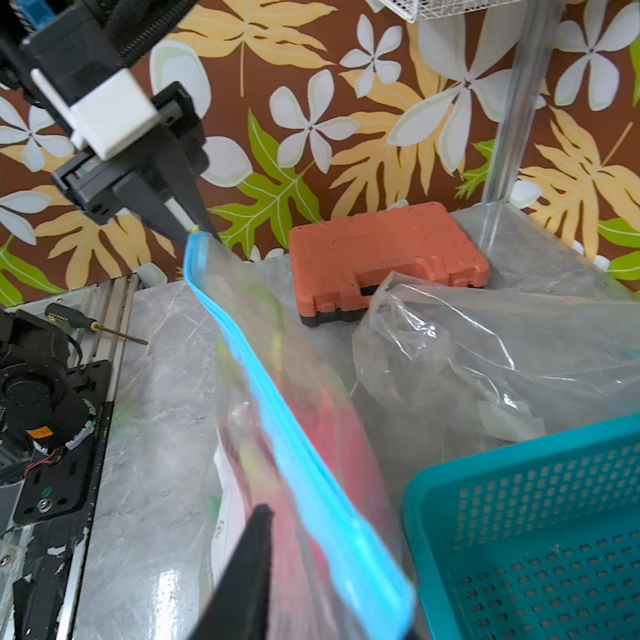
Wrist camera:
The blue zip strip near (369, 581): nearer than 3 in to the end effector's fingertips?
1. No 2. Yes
2
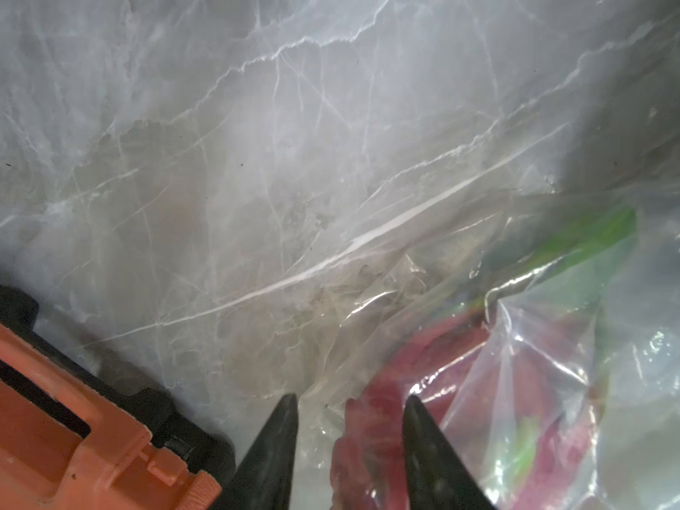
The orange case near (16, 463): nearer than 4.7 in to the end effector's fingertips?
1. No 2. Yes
1
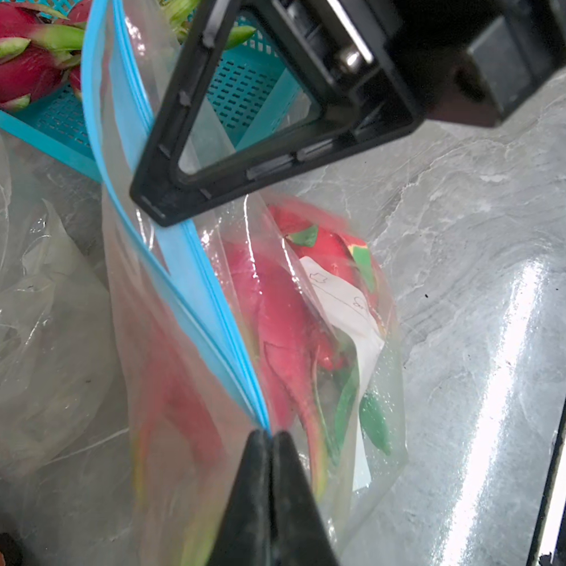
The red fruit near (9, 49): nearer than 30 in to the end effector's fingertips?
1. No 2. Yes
2
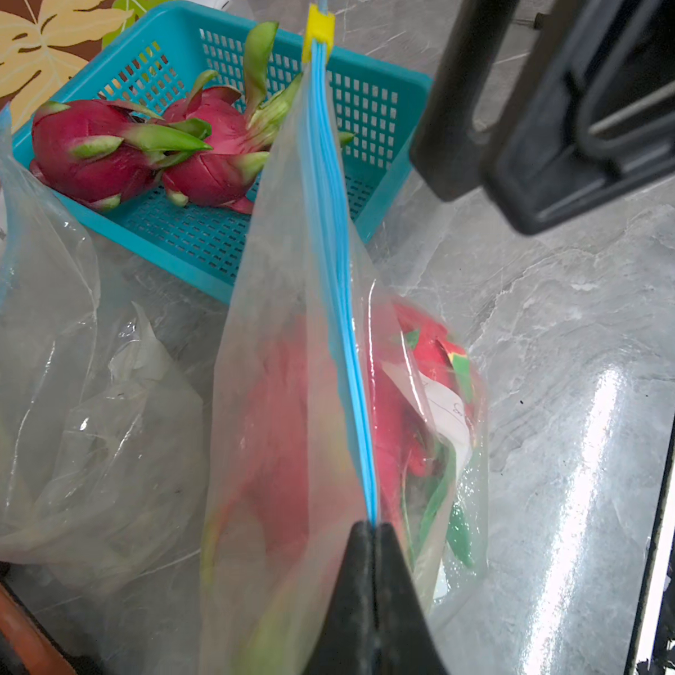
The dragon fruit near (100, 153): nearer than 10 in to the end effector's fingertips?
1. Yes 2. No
2
